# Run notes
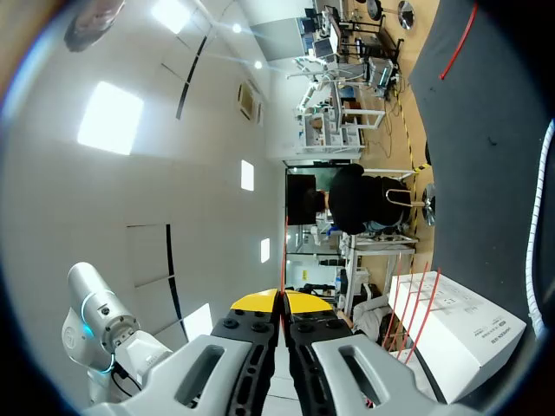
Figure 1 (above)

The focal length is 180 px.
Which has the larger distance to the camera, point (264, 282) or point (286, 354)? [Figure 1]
point (264, 282)

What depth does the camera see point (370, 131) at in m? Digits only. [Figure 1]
3.16

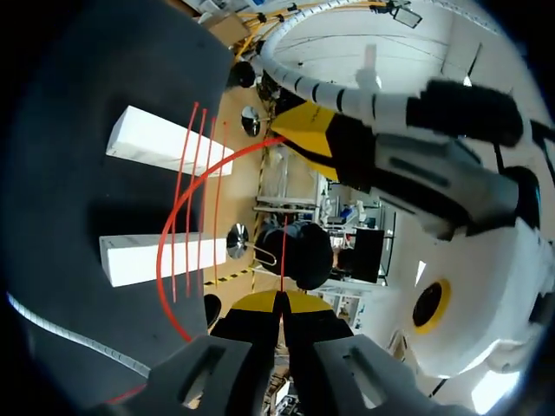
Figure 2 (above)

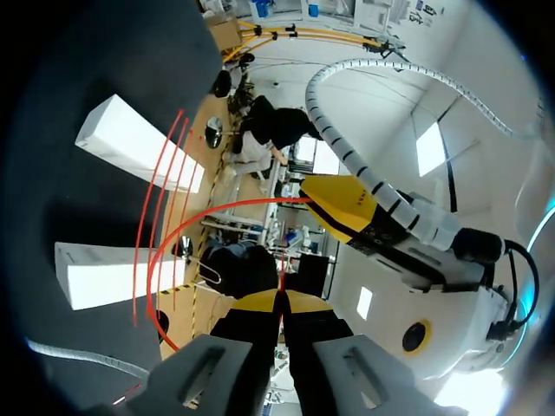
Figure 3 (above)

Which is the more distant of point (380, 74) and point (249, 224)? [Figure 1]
point (249, 224)

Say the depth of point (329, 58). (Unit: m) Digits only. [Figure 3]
1.65

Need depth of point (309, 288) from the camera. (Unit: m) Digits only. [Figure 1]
3.19

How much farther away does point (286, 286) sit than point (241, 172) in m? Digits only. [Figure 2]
1.46

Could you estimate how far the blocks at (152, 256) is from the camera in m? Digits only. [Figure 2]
0.24

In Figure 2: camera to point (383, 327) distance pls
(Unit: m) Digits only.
3.62

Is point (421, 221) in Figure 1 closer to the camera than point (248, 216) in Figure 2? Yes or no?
Yes

